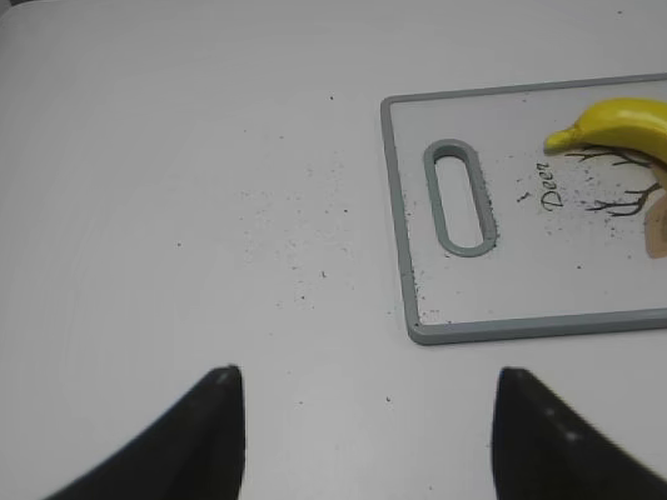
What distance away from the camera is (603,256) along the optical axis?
389 mm

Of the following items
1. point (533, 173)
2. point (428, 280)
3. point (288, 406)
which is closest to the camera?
point (288, 406)

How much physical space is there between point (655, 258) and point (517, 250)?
0.279 feet

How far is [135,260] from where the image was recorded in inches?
16.77

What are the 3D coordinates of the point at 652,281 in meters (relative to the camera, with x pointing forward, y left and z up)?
(0.375, -0.197, -0.020)

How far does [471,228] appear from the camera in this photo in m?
0.414

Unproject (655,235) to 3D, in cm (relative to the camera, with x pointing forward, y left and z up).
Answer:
(39.5, -21.0, 0.9)

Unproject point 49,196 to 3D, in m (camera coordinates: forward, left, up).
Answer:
(0.470, 0.211, 0.040)

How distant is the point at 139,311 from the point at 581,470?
34.8cm

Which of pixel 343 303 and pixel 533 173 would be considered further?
pixel 533 173

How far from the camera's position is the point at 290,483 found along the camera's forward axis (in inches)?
12.82

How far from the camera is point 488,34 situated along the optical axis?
54.9cm

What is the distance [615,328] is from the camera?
361 mm

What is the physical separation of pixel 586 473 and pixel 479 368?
0.895 ft

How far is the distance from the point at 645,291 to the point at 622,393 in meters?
0.069

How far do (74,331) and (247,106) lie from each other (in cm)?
22.8

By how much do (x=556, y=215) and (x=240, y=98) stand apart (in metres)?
0.276

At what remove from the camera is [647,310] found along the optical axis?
14.26 inches

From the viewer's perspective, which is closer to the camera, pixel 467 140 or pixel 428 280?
pixel 428 280

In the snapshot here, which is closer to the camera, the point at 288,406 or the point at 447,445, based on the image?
the point at 447,445

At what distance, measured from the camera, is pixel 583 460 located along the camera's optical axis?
92 millimetres

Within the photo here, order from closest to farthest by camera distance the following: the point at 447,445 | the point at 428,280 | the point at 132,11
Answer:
1. the point at 447,445
2. the point at 428,280
3. the point at 132,11

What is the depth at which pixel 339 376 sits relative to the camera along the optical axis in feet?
1.180
